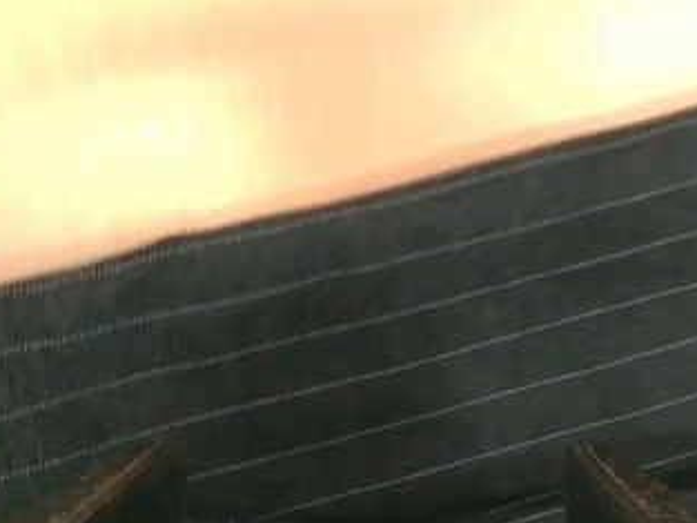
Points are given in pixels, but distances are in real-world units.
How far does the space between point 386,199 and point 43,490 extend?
0.086 meters

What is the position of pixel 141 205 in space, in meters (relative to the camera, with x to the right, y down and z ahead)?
(-0.039, -0.010, 0.172)

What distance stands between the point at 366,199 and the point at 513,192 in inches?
1.12

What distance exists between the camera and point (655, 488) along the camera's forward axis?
0.368 feet

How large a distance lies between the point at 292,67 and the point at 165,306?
0.051 metres

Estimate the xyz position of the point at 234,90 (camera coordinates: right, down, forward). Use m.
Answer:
(-0.021, -0.032, 0.169)

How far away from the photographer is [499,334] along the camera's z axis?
0.563ft

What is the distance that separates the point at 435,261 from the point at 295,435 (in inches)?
1.75

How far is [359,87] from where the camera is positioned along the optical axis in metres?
0.170

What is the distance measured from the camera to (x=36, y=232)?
172mm

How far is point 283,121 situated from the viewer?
171 millimetres

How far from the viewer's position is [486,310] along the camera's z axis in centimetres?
17.1

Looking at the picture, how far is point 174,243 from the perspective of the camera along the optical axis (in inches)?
6.74

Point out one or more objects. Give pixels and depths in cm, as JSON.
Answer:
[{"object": "shirt", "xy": [580, 330], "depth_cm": 17.2}]

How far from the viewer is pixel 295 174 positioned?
0.565 ft
